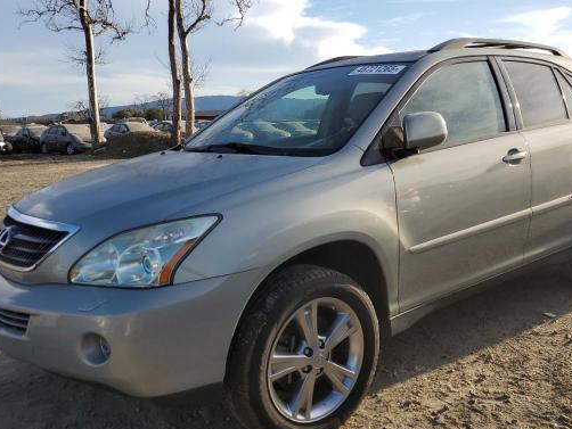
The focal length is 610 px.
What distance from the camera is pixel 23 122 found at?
72.3 meters

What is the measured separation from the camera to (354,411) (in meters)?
2.82

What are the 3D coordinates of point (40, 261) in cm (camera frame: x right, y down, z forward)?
(-101, 19, 254)

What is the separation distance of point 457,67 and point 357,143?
3.29 ft

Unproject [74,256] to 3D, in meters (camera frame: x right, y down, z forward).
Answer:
(-0.83, 0.17, 2.43)

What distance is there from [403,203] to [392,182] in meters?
0.12

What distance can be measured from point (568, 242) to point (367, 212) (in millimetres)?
2064

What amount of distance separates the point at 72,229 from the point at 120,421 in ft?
3.45

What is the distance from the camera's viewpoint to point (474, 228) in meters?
3.31

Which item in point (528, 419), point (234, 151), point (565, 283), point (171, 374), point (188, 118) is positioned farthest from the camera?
point (188, 118)

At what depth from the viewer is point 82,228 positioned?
2.50 metres

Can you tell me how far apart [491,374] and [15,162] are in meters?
21.2

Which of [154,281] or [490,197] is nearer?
[154,281]

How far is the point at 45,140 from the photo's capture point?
91.0ft

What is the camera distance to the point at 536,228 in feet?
12.3

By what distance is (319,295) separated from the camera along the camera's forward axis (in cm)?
258

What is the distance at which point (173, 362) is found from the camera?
7.46 feet

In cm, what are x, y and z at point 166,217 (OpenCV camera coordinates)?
(-47, 1, 241)

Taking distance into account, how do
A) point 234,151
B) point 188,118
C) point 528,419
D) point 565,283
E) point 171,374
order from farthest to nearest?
point 188,118, point 565,283, point 234,151, point 528,419, point 171,374

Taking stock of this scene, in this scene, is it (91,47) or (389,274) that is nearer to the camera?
(389,274)

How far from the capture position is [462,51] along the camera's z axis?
358 centimetres

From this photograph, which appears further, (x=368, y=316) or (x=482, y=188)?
(x=482, y=188)

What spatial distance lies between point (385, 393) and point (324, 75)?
1985mm
